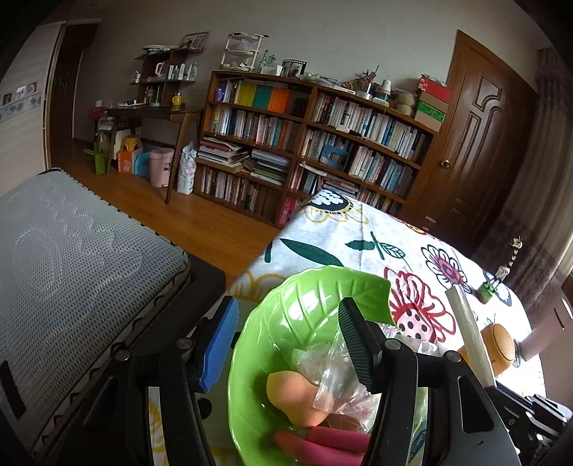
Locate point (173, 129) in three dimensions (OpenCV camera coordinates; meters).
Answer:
(-1.131, -1.121, 1.767)

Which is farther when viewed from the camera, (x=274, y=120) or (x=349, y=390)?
(x=274, y=120)

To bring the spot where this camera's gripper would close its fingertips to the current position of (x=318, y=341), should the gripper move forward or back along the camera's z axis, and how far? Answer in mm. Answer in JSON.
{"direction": "forward", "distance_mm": 78}

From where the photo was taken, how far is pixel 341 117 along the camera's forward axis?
121.3 cm

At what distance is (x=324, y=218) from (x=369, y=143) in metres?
1.064

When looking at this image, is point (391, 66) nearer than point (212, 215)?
Yes

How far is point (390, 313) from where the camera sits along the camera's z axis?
224mm

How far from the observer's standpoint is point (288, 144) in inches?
55.42

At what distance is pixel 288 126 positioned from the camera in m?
1.344

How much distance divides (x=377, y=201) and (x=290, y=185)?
60.6cm

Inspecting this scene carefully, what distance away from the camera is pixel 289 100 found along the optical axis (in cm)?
125.7

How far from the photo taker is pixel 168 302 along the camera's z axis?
1.948 feet

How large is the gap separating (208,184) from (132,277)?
1.360 m

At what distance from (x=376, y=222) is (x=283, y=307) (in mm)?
350

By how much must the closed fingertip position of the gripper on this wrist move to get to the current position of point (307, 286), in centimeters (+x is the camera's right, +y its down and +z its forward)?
(2.2, 1.1, 9.8)

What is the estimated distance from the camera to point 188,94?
1.521m

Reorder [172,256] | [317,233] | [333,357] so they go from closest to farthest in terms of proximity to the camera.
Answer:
[333,357] < [317,233] < [172,256]

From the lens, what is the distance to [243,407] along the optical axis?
12.0 cm

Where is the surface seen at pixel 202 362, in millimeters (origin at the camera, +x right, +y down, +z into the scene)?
(-30, 43, 66)

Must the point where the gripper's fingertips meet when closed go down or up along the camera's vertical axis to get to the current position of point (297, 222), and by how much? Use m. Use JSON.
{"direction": "up", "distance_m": 0.071}

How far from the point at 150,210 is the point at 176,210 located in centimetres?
21.6

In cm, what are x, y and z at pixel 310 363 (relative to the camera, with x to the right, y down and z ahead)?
(1.9, 9.8, 15.9)

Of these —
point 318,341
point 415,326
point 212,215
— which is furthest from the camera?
point 212,215

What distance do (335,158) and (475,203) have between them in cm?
118.9

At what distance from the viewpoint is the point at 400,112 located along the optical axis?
42.74 inches

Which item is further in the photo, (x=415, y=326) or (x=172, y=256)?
(x=172, y=256)

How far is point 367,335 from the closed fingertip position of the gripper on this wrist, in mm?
60
